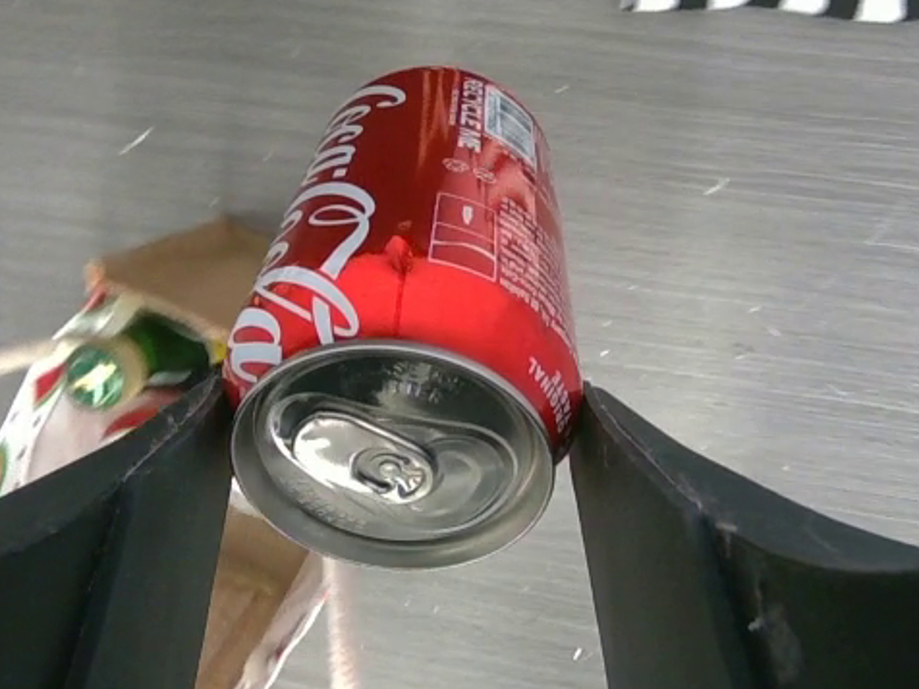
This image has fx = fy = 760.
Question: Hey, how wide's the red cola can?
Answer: approx. 60 millimetres

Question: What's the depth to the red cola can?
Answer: approx. 117 millimetres

